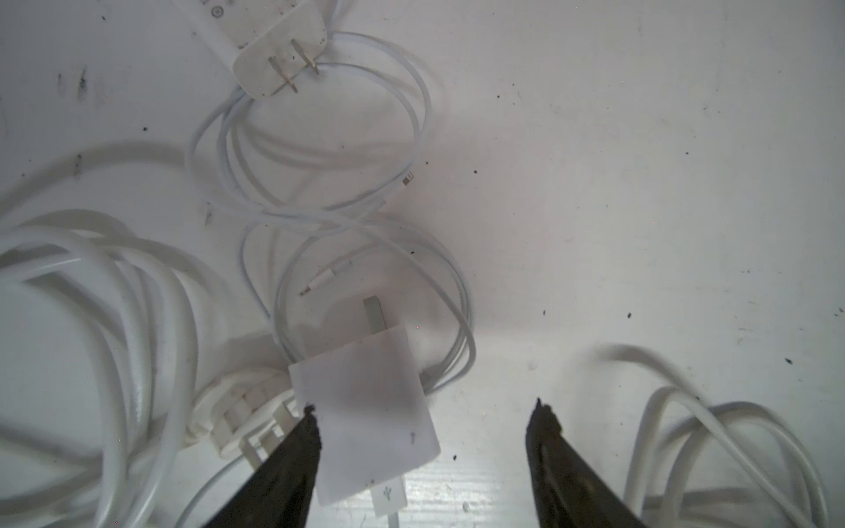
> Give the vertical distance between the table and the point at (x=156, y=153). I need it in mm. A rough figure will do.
Its height is 0 millimetres.
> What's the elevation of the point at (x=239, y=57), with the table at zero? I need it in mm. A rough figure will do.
Its height is 29 millimetres.
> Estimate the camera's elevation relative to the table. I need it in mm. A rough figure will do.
The camera is at 152 millimetres.
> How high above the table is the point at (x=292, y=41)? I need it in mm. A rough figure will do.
Its height is 21 millimetres.
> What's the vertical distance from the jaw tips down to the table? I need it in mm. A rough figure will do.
I'd estimate 56 millimetres.
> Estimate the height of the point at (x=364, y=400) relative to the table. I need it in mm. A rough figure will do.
It's 32 millimetres up.
